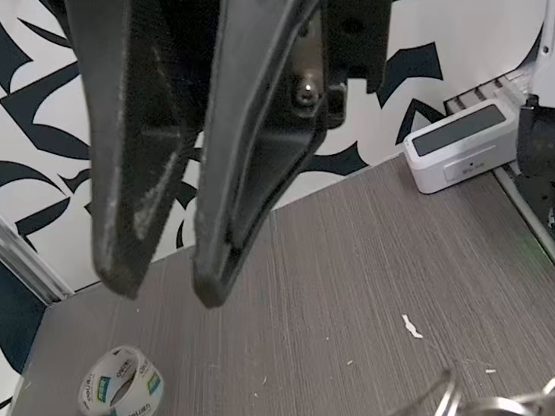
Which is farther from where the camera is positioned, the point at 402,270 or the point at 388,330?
the point at 402,270

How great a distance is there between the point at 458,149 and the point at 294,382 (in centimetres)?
32.3

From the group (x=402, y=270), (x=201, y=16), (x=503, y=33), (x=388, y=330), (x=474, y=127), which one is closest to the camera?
(x=201, y=16)

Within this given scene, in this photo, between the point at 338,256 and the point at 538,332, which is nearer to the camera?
the point at 538,332

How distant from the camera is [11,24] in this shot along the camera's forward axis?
67.2 centimetres

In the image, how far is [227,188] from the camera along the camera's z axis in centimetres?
10.9

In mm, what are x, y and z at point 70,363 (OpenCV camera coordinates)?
(-296, 210, 727)

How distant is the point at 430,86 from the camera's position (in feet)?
2.485

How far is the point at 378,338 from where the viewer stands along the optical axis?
527 mm

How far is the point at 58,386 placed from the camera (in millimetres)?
703

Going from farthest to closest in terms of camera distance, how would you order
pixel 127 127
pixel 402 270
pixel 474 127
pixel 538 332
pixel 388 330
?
pixel 474 127 → pixel 402 270 → pixel 388 330 → pixel 538 332 → pixel 127 127

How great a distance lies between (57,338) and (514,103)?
737mm

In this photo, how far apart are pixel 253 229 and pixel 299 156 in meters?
0.033

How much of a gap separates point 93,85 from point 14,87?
2.258 ft

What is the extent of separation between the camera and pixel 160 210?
5.36 inches

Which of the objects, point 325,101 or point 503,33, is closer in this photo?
point 325,101

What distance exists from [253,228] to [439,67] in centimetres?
68.5

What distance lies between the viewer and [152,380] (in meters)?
0.596

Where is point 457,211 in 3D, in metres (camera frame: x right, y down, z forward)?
(0.216, 0.005, 0.605)

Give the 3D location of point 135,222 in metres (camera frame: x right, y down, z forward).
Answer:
(-0.033, 0.003, 0.121)

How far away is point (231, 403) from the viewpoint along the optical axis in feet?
1.796

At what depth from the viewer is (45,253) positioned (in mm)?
875

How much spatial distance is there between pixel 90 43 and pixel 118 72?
0.037 feet
